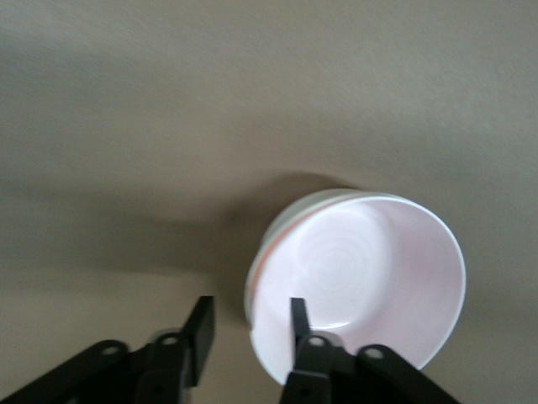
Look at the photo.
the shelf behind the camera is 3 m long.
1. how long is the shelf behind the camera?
3 m
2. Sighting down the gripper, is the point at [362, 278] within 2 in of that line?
no
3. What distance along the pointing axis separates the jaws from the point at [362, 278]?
1.7 in
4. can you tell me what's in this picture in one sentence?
two black gripper fingers reach toward what looks like a nested stack of round cups or bowls, with a whitish-pink one on the inside.
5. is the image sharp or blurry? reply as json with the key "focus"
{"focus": "blurry"}
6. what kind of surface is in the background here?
a plain beige-grey surface
